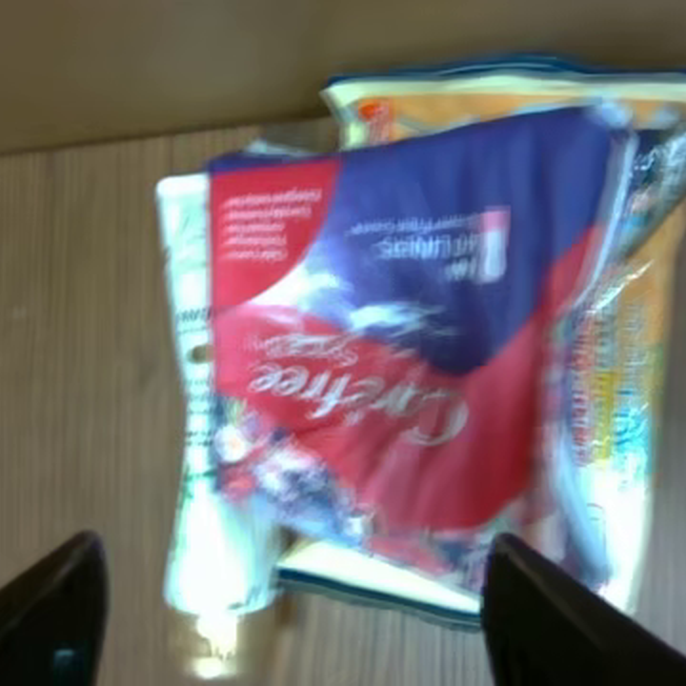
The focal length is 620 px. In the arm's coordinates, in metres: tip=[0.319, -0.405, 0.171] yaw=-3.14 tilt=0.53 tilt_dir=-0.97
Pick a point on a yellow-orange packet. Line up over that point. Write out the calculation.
Yellow-orange packet: at (624, 382)
Going straight down, the gripper lands at: (397, 452)
Offset right in the picture ≈ 0.071 m
Offset up in the picture ≈ 0.022 m
Picture right, in the arm's axes = (cos(yaw), sin(yaw)) = (cos(-3.14), sin(-3.14)) = (-1.000, -0.002)
Picture up, in the arm's axes = (-sin(yaw), cos(yaw)) = (0.002, -1.000)
Move = offset right · picture right + offset up · picture up = 0.071 · (-1.000, -0.002) + 0.022 · (0.002, -1.000) = (-0.071, -0.022) m
Target = tip + move = (0.319, -0.405) + (-0.071, -0.022) = (0.248, -0.427) m
Length of the move = √((-0.071)² + (-0.022)²) = 0.074 m
Already lined up (within 0.02 m)? 0.074 ≥ 0.02, so no
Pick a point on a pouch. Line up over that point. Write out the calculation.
Pouch: at (422, 382)
Going straight down, the gripper lands at: (397, 452)
Offset right in the picture ≈ 0.008 m
Offset up in the picture ≈ 0.022 m
Picture right, in the arm's axes = (cos(yaw), sin(yaw)) = (cos(-3.14), sin(-3.14)) = (-1.000, -0.002)
Picture up, in the arm's axes = (-sin(yaw), cos(yaw)) = (0.002, -1.000)
Move = offset right · picture right + offset up · picture up = 0.008 · (-1.000, -0.002) + 0.022 · (0.002, -1.000) = (-0.008, -0.022) m
Target = tip + move = (0.319, -0.405) + (-0.008, -0.022) = (0.311, -0.427) m
Length of the move = √((-0.008)² + (-0.022)²) = 0.023 m
Already lined up (within 0.02 m)? 0.023 ≥ 0.02, so no
